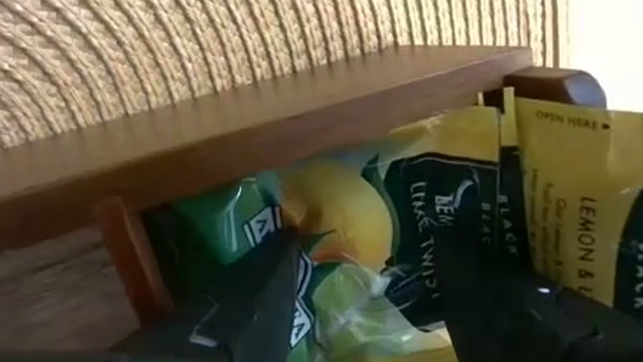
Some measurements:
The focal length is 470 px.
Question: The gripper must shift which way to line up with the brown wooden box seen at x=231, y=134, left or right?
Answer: left

